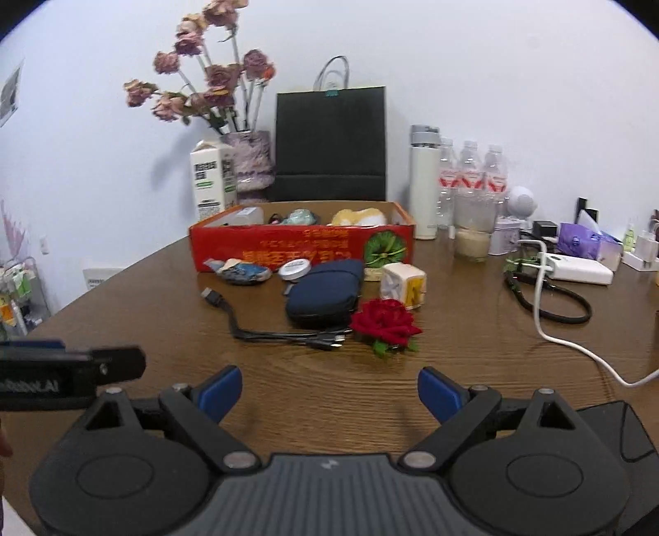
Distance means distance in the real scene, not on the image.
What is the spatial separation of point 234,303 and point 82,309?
246mm

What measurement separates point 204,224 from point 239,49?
0.575 m

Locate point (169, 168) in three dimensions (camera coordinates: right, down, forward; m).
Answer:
(-0.490, -0.397, 0.783)

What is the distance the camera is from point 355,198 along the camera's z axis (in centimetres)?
63.1

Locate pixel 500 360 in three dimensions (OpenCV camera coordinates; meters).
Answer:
(0.149, 0.054, 0.236)

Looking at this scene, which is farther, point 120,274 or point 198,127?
point 198,127

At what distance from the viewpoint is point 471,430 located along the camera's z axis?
0.066 meters

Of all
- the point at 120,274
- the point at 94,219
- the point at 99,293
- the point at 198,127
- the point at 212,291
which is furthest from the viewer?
the point at 94,219

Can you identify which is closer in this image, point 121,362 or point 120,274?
point 121,362

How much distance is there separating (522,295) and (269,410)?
32.5 cm

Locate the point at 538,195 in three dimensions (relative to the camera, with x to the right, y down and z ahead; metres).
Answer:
(0.547, -0.271, 0.640)

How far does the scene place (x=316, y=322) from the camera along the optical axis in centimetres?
28.4

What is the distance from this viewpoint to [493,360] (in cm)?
23.7

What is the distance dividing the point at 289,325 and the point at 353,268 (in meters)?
0.105

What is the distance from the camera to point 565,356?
23.0 centimetres

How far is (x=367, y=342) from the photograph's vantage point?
272 mm

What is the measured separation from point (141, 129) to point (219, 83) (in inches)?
18.86

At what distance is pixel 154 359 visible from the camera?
24.5cm

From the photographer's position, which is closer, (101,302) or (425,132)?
(101,302)

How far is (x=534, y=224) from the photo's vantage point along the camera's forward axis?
2.122 feet

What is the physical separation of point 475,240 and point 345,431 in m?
0.396

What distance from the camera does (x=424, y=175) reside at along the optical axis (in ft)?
1.767

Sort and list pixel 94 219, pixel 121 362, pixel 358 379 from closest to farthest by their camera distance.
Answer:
1. pixel 121 362
2. pixel 358 379
3. pixel 94 219
